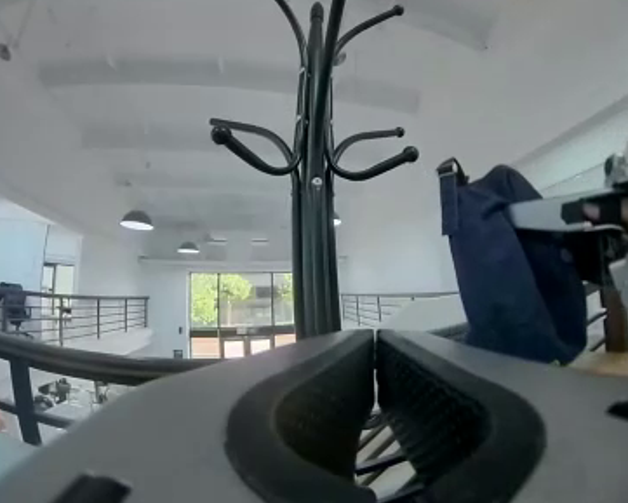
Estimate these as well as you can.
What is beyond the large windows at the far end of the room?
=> Green leafy trees are outside the windows.
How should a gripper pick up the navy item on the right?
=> Grip it by the strap loop at its top and lift it gently, since the cloth is soft.
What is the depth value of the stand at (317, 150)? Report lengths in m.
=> 0.36
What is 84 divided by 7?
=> 12
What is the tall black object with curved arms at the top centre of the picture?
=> A coat rack
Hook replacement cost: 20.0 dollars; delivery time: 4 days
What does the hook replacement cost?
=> 20.0 dollars
